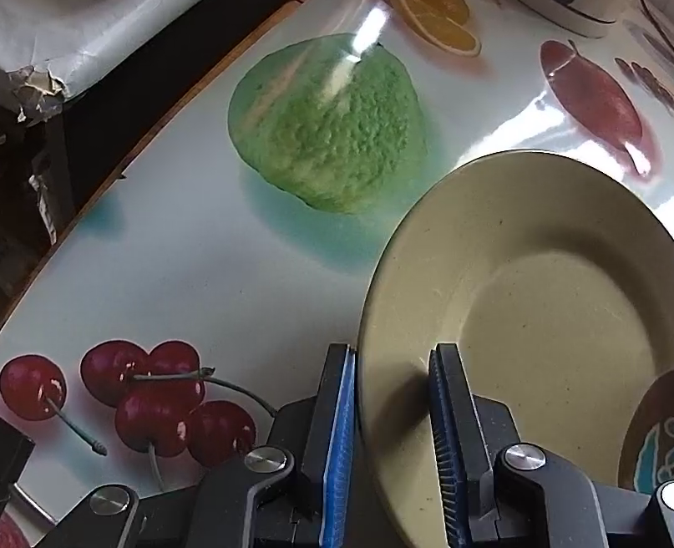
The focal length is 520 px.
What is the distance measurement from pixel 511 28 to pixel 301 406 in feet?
0.84

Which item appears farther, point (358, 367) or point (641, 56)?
point (641, 56)

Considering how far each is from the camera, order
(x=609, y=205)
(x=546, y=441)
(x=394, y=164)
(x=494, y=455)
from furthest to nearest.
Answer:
(x=394, y=164), (x=609, y=205), (x=546, y=441), (x=494, y=455)

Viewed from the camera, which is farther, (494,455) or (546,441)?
(546,441)

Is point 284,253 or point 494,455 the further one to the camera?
point 284,253

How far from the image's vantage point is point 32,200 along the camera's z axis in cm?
39.4

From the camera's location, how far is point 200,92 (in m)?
0.17

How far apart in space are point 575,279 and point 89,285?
0.497 feet

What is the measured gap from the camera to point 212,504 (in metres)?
0.07

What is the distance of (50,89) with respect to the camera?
0.15m

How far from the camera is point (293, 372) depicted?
142mm

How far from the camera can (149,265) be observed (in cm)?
13.9

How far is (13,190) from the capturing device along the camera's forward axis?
38.9 cm

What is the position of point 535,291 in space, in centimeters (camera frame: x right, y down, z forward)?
(6.3, 0.6, 15.5)

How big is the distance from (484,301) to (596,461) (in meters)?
0.07

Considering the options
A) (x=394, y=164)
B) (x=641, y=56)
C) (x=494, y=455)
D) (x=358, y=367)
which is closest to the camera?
(x=494, y=455)

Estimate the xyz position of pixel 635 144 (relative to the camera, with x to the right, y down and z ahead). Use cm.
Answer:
(17.5, -7.4, 26.0)

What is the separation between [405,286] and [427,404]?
3.1cm

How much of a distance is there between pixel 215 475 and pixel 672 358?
165 mm

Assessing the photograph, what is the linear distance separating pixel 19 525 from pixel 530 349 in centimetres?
15.2

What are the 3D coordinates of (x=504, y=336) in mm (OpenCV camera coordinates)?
(49, 19, 146)

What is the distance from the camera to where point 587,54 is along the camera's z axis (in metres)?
0.29

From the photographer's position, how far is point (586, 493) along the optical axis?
0.224 feet
